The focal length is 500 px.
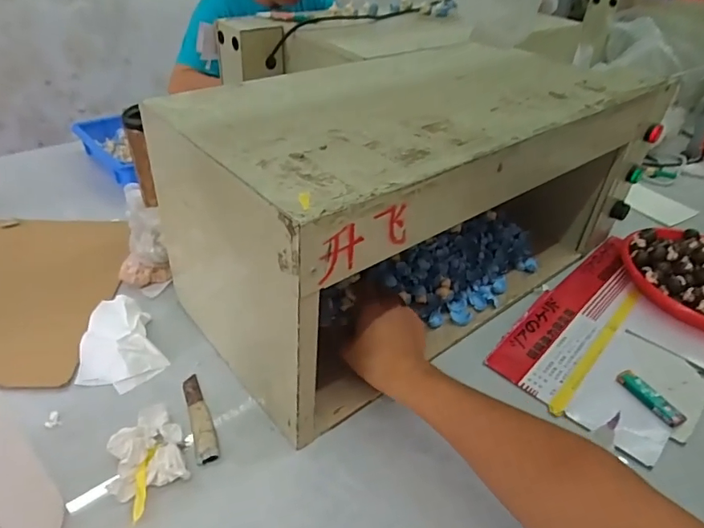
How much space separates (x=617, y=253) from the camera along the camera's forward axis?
2.612ft

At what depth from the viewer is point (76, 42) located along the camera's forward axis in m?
1.899

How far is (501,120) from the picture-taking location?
0.530m

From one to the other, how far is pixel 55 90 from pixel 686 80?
6.799 feet

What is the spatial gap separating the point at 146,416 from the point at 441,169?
0.387 metres

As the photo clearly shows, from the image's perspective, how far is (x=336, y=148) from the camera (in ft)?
1.493

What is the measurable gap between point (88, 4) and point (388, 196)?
6.635 ft

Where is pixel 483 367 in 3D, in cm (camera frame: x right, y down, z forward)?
(16.4, 12.9, 61.8)

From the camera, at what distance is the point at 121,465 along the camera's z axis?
1.533 feet

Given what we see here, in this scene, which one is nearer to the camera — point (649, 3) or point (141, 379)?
point (141, 379)

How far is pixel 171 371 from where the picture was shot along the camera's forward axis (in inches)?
23.18

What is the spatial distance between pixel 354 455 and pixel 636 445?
0.997 feet

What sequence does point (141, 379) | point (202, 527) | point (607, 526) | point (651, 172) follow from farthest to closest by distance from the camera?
point (651, 172), point (141, 379), point (202, 527), point (607, 526)

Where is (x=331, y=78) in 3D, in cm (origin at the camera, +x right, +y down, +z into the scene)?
(-2.6, -23.5, 62.7)

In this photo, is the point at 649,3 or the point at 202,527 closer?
the point at 202,527

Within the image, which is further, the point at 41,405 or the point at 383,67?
the point at 383,67

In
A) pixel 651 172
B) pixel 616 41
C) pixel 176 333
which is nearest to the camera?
pixel 176 333

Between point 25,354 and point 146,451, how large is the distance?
0.232 metres

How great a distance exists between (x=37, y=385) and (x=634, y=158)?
0.838 m

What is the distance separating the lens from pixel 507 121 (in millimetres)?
529

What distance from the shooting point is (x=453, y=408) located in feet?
1.550

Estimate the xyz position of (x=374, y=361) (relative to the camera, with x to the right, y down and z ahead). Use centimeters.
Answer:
(2.4, 10.3, 52.6)

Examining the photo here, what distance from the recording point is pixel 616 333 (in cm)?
65.7
